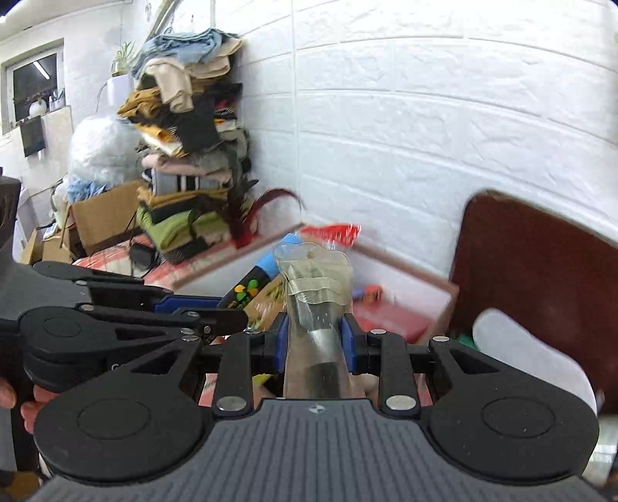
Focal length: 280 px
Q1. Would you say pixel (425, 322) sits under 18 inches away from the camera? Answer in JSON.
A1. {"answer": true}

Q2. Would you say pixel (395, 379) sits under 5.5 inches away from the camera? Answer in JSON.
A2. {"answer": true}

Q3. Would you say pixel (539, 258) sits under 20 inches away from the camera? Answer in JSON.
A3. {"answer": true}

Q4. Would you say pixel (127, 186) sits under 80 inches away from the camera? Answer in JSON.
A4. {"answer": true}

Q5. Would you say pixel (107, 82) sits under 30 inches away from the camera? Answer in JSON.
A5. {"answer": false}

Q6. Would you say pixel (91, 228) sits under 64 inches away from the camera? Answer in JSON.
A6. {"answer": true}

